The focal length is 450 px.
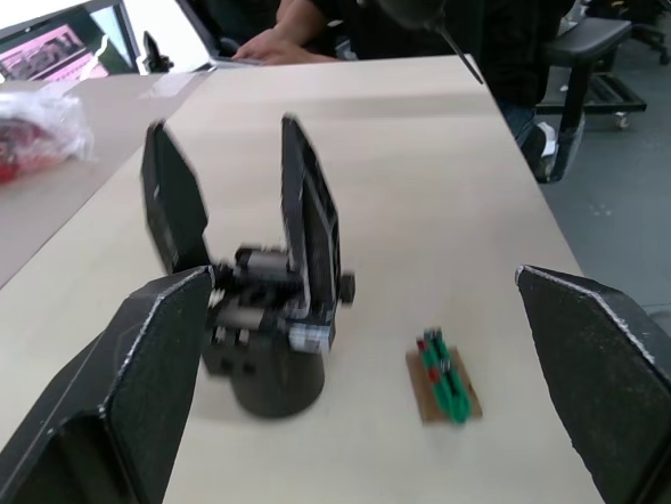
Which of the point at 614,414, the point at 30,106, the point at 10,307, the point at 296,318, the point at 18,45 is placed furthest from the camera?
the point at 18,45

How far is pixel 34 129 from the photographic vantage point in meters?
0.452

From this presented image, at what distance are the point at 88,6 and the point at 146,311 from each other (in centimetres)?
139.0

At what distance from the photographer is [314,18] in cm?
99.0

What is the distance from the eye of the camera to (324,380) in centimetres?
22.1

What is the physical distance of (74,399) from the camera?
5.8cm

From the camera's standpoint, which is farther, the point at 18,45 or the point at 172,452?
the point at 18,45

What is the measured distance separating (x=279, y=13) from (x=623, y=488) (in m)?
1.109

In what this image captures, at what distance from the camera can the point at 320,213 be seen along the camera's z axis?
0.161m

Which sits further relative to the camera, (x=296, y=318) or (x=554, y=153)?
(x=554, y=153)

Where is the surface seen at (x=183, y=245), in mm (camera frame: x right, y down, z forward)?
(-59, -2, 170)

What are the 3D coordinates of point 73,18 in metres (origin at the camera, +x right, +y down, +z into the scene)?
(-0.579, -0.514, 0.948)

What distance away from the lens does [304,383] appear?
19.9cm

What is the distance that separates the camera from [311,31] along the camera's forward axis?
988 mm

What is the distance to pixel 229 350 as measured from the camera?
0.567 feet

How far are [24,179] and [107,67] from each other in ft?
2.312

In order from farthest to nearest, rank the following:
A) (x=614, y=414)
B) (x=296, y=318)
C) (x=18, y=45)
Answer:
1. (x=18, y=45)
2. (x=296, y=318)
3. (x=614, y=414)

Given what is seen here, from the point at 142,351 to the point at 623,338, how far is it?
7.3cm

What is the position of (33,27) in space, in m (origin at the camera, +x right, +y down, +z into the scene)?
(-0.607, -0.450, 0.862)

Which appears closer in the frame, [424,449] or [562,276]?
[562,276]

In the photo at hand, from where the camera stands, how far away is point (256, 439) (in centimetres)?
20.2

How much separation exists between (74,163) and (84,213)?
0.112m
